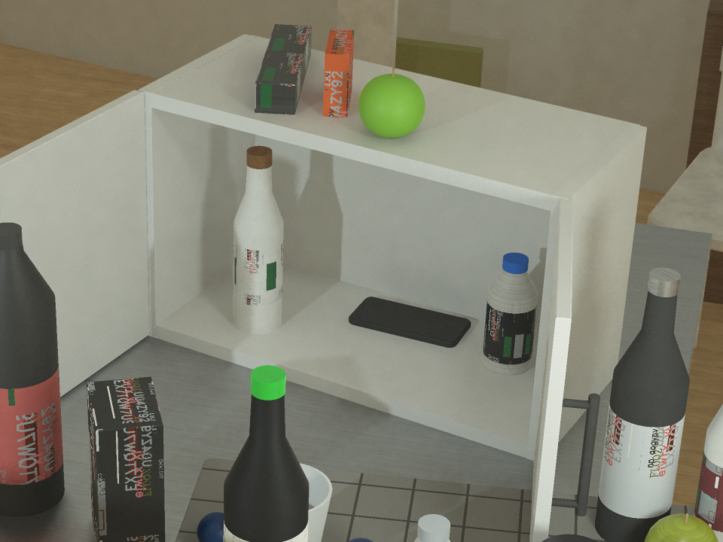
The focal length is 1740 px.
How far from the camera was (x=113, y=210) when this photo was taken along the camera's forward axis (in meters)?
2.002

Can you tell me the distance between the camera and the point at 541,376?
188.2cm

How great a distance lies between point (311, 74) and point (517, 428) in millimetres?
485

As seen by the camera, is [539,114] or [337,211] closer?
[539,114]

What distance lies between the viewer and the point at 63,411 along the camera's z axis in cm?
198.5

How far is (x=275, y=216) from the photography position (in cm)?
206.7

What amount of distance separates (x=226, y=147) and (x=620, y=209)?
51.9cm

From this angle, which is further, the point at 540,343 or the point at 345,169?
the point at 345,169

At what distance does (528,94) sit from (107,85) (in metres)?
1.238

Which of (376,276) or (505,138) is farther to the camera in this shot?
(376,276)

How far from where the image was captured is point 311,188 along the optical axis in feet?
7.288

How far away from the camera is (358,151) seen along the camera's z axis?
74.15 inches

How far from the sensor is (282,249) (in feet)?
6.870

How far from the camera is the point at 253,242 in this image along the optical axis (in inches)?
81.29

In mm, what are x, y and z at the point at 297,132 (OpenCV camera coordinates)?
(-71, -152, 1914)

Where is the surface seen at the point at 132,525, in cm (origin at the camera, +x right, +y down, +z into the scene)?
(-22.5, 25.0, 171.1)

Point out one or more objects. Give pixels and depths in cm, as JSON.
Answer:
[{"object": "box", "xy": [338, 73], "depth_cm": 192.5}]

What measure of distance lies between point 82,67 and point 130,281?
3086 mm
